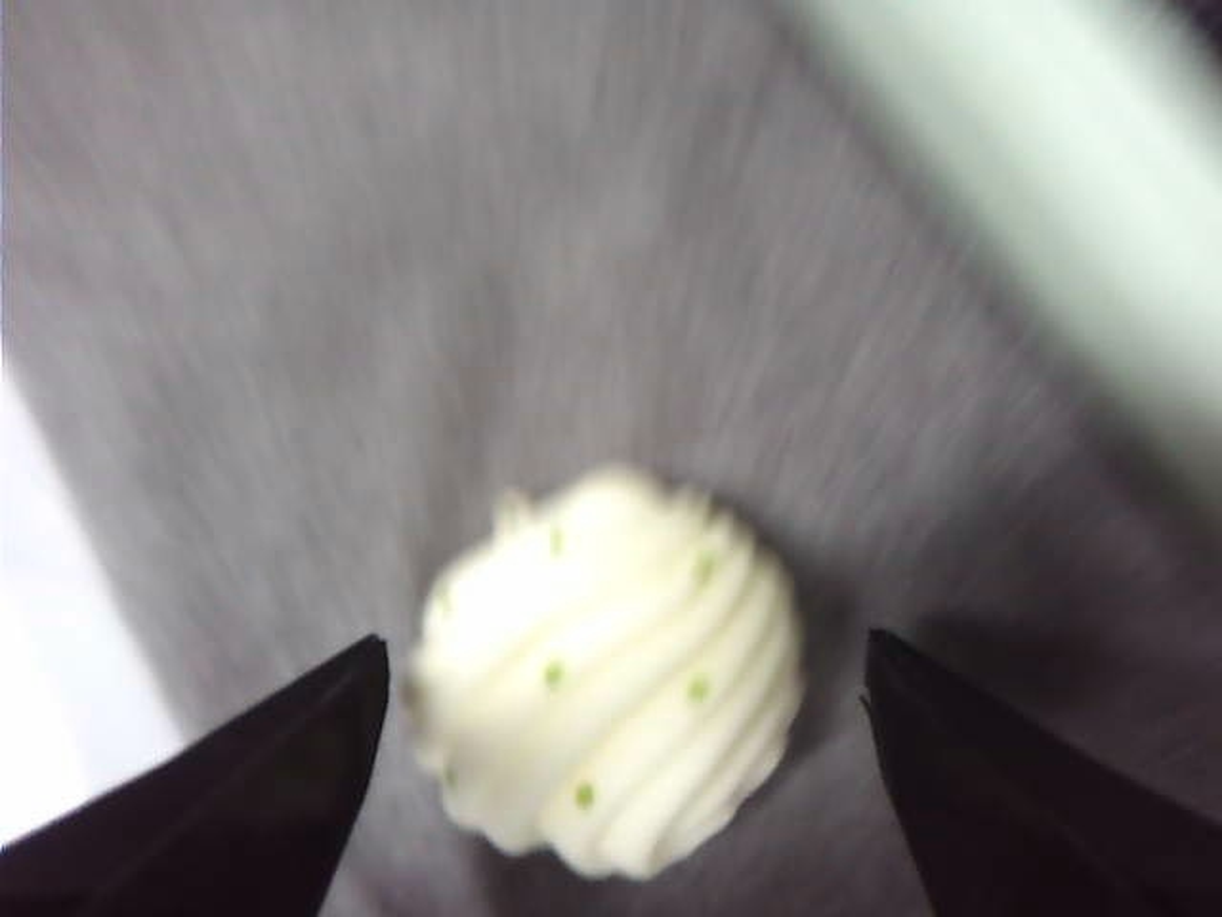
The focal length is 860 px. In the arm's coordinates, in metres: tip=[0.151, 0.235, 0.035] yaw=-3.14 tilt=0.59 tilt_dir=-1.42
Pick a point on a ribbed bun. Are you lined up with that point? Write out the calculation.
Ribbed bun: pixel (608, 669)
Spot straight below the gripper: (633, 662)
Error right in the image: about -0.003 m
Error up in the image: about -0.001 m
Image right, in the arm's axes = (cos(yaw), sin(yaw)) = (cos(-3.14), sin(-3.14)) = (-1.000, -0.002)
Image up, in the arm's axes = (-sin(yaw), cos(yaw)) = (0.002, -1.000)
Move = error right * image right + error up * image up = -0.003 * (-1.000, -0.002) + (-0.001) * (0.002, -1.000) = (0.003, 0.001) m
Target = tip + move = (0.151, 0.235) + (0.003, 0.001) = (0.154, 0.236) m
Length of the move = sqrt(0.003^2 + 0.001^2) = 0.003 m
Lined up (within 0.02 m)? 0.003 < 0.02, so yes
